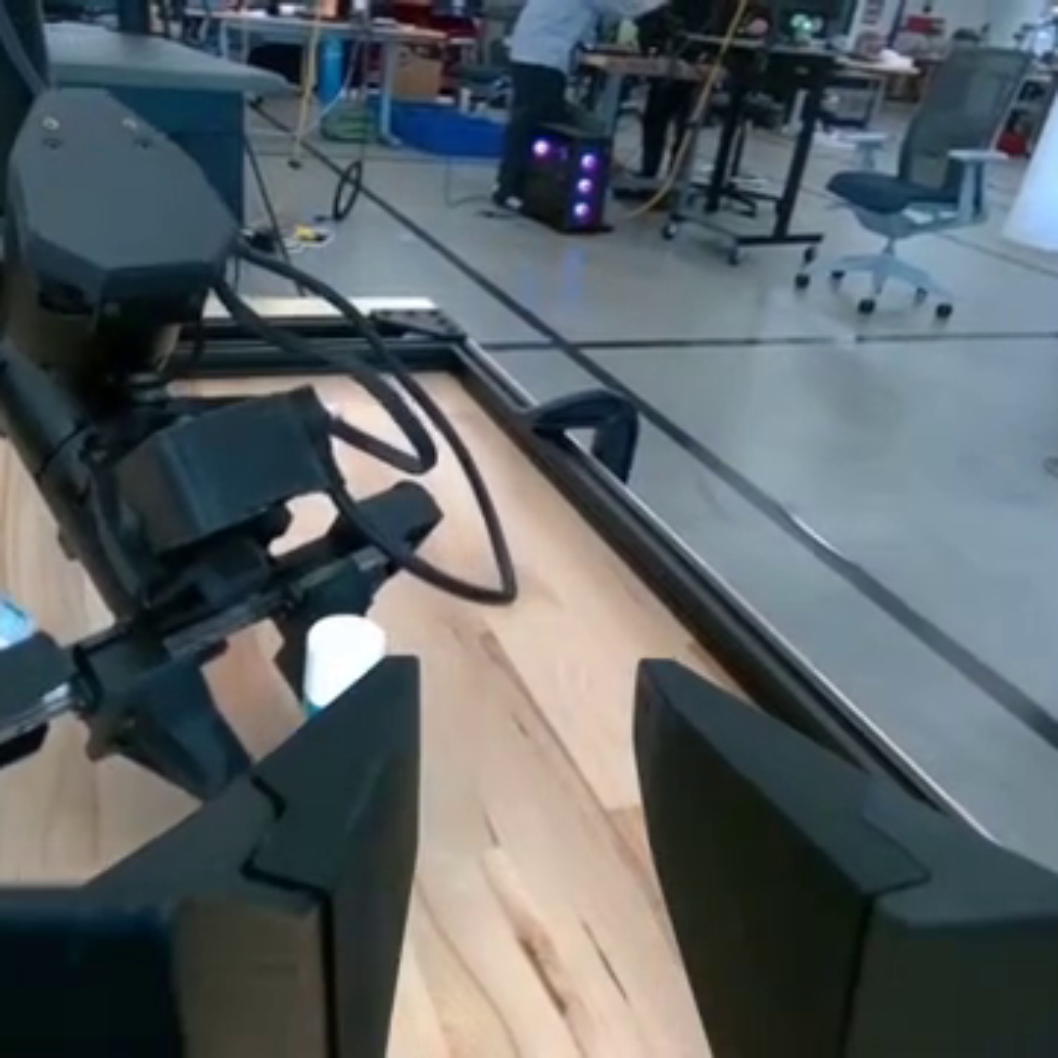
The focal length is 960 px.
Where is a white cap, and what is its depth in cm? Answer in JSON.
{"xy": [342, 636], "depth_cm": 28.8}
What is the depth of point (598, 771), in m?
0.37
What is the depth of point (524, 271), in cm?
408.5
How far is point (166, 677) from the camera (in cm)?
28.6
